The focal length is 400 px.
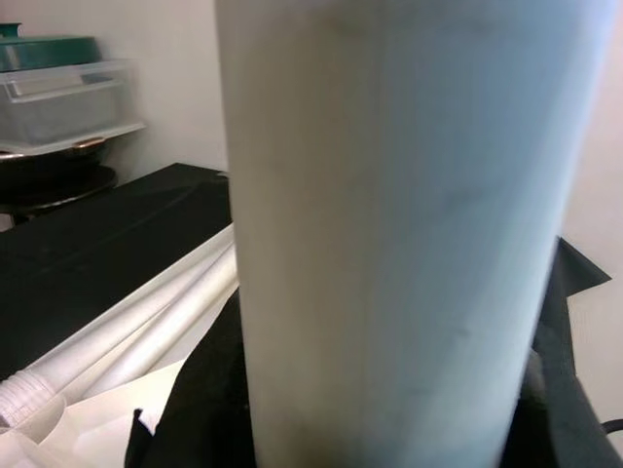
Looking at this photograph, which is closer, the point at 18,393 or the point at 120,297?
the point at 18,393

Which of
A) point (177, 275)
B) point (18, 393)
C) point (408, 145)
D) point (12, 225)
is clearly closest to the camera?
point (408, 145)

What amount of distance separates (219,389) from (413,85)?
0.177ft

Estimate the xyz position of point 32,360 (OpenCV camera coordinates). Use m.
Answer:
(-0.294, 0.129, 0.411)

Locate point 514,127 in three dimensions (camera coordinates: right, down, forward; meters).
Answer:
(0.023, -0.013, 0.046)

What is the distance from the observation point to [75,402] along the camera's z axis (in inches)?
12.84

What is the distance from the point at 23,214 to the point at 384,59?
926mm

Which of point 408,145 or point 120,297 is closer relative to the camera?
point 408,145

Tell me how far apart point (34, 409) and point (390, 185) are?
1.233 ft

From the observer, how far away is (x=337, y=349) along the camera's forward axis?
0.181 feet

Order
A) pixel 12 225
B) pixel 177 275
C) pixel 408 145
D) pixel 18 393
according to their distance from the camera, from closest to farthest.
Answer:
pixel 408 145 < pixel 18 393 < pixel 177 275 < pixel 12 225

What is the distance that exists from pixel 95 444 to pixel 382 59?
1.196 ft

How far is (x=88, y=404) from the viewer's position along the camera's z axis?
1.060 feet

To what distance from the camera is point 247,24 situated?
46 millimetres

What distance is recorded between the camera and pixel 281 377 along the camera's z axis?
61 millimetres

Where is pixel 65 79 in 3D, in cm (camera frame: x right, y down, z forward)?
(-46.7, -29.0, 73.8)

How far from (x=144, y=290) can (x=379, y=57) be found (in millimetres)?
462

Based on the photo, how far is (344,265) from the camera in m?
0.051

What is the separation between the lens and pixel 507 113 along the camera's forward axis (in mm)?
45

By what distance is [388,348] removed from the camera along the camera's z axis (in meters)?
0.054

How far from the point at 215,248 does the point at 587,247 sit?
57.4 centimetres

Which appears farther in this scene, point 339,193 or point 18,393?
point 18,393

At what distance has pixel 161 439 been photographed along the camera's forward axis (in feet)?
0.198
